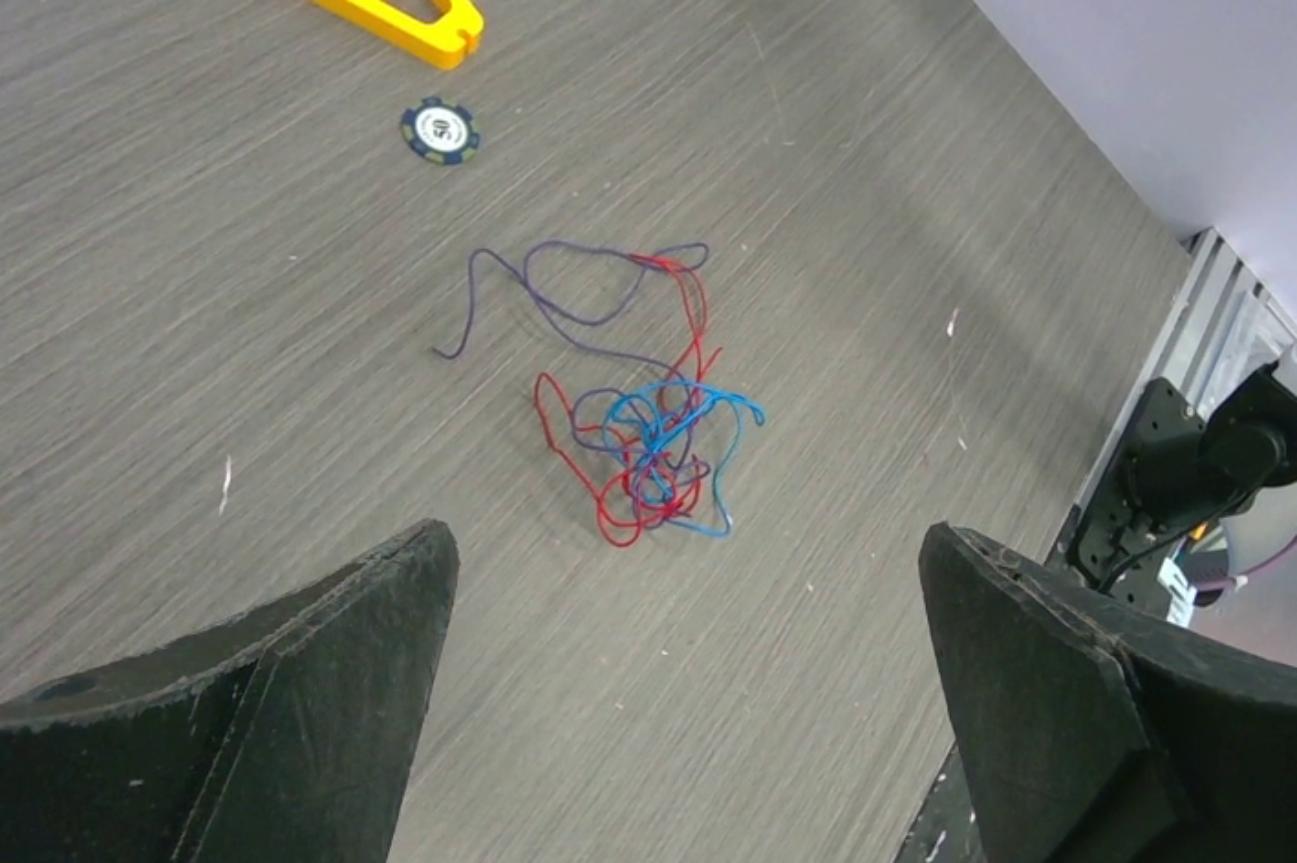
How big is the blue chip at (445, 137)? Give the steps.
Real size ~ 3.6 cm
Edges: (419, 107), (463, 158)
Apparent size = sqrt((463 - 419)**2 + (158 - 107)**2) = 67 px
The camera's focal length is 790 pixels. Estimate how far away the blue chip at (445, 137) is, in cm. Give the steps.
Distance = focal length * real size / apparent size = 790 * 3.6 / 67 = 42.4 cm
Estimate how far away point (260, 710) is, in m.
0.080
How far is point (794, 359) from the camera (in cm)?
48.9
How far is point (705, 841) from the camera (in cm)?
38.5
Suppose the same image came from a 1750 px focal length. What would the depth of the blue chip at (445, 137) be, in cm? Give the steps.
Distance = focal length * real size / apparent size = 1750 * 3.6 / 67 = 94.0 cm
